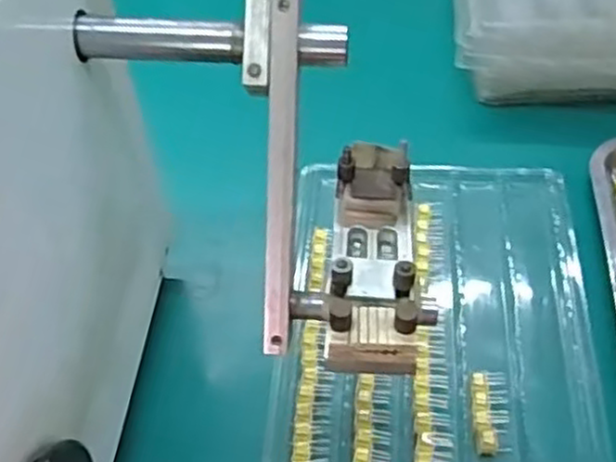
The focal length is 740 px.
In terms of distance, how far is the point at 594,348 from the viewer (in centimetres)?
49.5

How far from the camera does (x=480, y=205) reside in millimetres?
581

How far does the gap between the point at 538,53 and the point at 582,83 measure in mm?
61

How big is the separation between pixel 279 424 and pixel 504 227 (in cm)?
23.2

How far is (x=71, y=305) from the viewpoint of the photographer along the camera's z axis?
0.372 metres

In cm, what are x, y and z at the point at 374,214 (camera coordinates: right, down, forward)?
(3.5, -0.8, 38.1)

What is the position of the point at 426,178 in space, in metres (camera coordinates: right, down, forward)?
(0.097, -0.042, 0.599)

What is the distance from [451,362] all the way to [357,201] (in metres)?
0.170

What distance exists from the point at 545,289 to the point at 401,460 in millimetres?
168

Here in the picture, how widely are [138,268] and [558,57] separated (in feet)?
1.222

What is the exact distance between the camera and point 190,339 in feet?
1.786

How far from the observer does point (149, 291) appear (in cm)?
49.8

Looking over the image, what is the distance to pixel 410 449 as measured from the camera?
456mm

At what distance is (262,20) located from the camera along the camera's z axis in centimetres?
34.5

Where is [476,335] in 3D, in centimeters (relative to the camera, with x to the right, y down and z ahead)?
(11.9, 7.4, 51.5)

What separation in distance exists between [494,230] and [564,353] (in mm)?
112

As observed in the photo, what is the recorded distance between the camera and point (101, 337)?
41.0cm

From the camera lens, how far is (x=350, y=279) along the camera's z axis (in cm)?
33.1
